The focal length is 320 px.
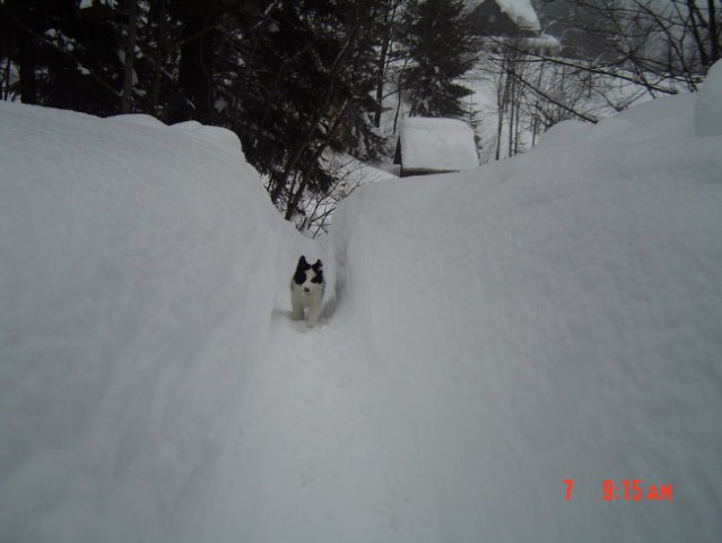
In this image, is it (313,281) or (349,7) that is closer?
(313,281)

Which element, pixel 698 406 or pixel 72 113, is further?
pixel 72 113

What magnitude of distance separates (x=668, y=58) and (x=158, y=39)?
22.5ft

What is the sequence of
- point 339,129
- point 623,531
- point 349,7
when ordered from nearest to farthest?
point 623,531, point 349,7, point 339,129

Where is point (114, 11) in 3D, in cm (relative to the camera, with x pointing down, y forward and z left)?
(-356, 433, 338)

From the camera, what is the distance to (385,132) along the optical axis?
22344 millimetres

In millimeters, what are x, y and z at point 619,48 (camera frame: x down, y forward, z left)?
(-2376, 3357, -2754)

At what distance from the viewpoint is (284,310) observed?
3975 millimetres

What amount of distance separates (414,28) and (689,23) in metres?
9.72

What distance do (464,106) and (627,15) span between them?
21162mm

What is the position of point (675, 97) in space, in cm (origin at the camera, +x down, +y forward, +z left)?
(-122, 222, -221)

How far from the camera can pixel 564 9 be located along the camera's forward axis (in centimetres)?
455

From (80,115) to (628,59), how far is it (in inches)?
200

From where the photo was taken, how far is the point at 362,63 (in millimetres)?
7516

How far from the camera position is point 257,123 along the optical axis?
756cm

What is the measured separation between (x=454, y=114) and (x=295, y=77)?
1711cm

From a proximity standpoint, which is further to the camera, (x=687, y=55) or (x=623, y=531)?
(x=687, y=55)

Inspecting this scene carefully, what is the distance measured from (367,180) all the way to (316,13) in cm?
836

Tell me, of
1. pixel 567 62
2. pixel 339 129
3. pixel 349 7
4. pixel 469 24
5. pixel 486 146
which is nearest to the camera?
pixel 567 62

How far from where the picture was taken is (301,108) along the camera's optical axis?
777 centimetres

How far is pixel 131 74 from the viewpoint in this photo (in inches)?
172

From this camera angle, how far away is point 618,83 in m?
3.86

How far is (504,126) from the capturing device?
26.9 meters
